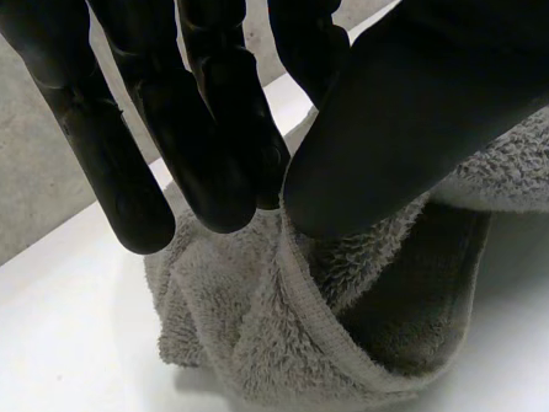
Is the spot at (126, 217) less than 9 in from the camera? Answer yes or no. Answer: yes
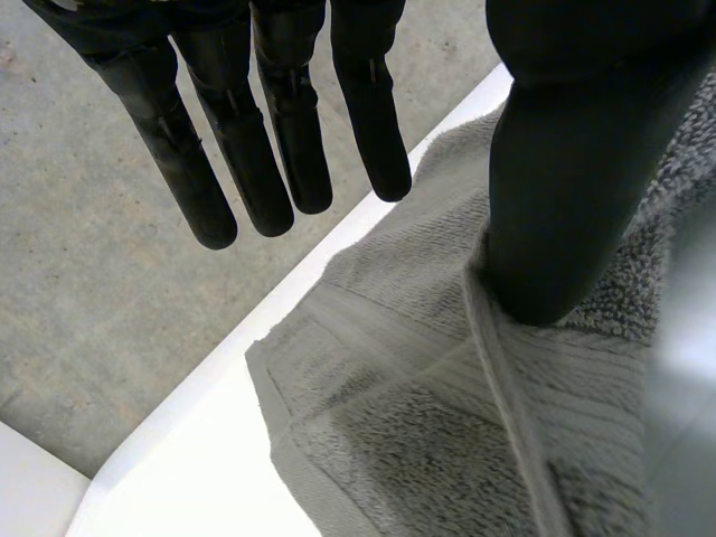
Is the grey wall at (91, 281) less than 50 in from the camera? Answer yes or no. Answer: yes
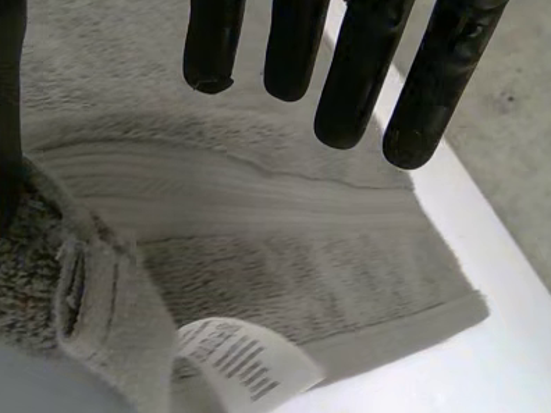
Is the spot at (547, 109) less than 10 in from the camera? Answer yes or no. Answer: no
